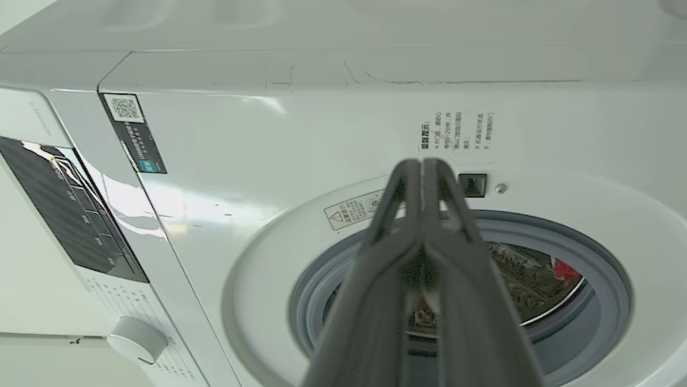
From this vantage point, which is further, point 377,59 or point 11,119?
point 11,119

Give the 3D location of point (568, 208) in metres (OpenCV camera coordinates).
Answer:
(0.182, 0.013, 0.360)

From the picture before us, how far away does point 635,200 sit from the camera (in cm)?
34.2

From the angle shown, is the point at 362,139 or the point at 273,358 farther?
the point at 273,358

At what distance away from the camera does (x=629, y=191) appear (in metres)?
0.31

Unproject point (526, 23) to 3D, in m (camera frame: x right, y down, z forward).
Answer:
(0.139, -0.131, 0.332)

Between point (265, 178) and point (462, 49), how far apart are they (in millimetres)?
166

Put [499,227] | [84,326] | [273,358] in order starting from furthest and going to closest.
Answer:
[84,326] → [273,358] → [499,227]

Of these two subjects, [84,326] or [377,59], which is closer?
[377,59]

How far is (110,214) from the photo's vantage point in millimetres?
402

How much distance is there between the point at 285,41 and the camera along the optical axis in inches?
13.35

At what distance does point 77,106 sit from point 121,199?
8.3 cm

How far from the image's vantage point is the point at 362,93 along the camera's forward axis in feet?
0.95

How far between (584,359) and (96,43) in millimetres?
563

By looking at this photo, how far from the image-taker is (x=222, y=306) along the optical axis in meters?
0.47

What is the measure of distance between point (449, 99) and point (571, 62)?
0.281ft

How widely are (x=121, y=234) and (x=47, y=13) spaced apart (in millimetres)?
195

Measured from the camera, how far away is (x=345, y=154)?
1.056ft

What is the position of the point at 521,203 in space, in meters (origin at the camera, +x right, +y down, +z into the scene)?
(0.142, 0.008, 0.361)

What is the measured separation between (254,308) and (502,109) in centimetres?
32.4

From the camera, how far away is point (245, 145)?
0.33 meters

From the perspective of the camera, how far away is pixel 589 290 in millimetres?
522

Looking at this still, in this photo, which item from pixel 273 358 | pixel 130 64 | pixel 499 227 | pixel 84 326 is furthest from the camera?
pixel 84 326
